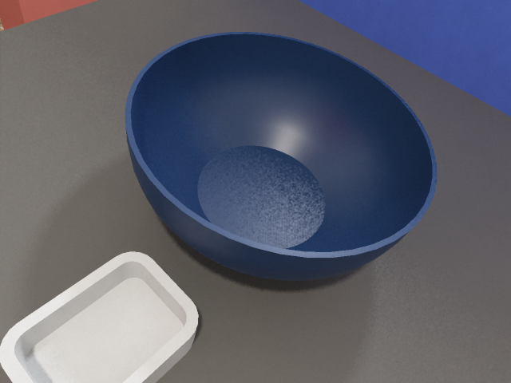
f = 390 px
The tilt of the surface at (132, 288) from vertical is 90°.
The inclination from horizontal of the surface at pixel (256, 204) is 0°.
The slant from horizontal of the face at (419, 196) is 86°.
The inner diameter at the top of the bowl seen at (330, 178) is 238 mm.
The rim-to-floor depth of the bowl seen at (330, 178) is 96 mm.
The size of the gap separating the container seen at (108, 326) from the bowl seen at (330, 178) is 24 mm.
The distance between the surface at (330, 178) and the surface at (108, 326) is 247 mm.
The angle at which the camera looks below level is 50°.
